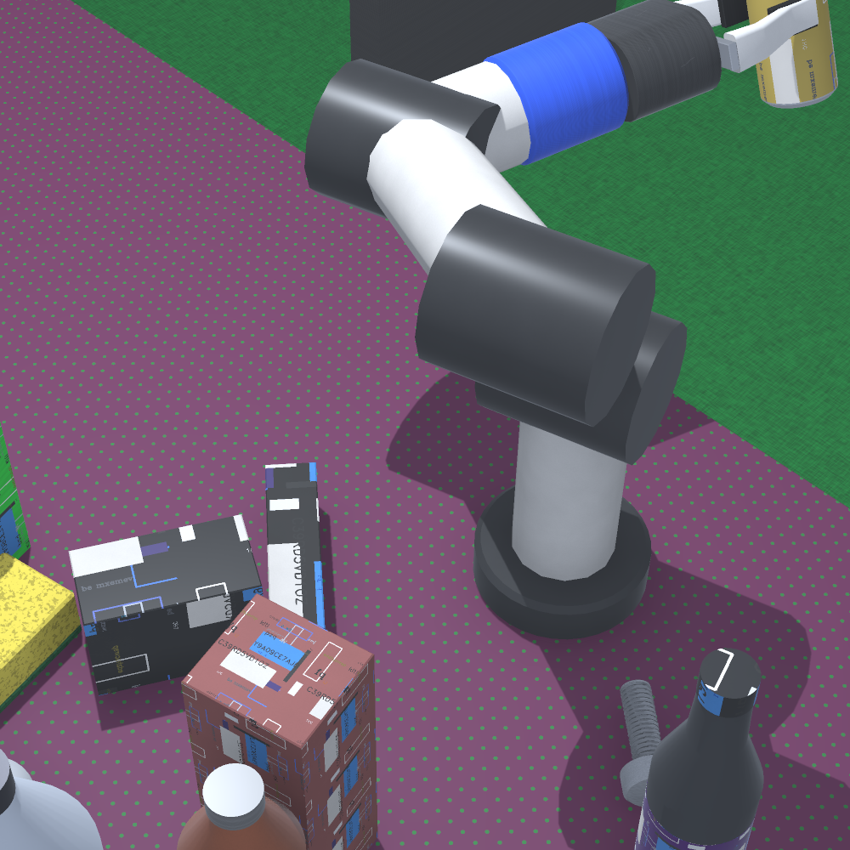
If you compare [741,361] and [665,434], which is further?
[741,361]

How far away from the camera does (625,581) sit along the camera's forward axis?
1171 millimetres

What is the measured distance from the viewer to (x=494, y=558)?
3.882ft

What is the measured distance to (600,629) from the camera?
1.178 metres

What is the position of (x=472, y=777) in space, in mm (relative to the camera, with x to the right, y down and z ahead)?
(29, 218, 1112)

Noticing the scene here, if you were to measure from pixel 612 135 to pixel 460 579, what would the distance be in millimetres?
1859

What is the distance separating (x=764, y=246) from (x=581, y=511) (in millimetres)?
1745

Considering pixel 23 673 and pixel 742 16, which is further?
pixel 742 16

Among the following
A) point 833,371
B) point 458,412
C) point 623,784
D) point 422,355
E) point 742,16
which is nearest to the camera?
point 422,355

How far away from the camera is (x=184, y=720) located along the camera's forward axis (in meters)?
1.138

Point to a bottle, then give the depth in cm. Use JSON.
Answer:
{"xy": [707, 765], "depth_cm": 92.0}

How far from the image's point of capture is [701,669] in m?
0.889

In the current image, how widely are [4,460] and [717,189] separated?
190.6 cm

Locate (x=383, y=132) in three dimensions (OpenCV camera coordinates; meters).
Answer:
(-0.025, -0.178, 1.093)

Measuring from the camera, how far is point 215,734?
3.110 ft

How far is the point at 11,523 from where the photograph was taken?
1196mm

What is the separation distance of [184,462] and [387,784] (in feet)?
0.985

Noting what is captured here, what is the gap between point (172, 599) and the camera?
1106mm
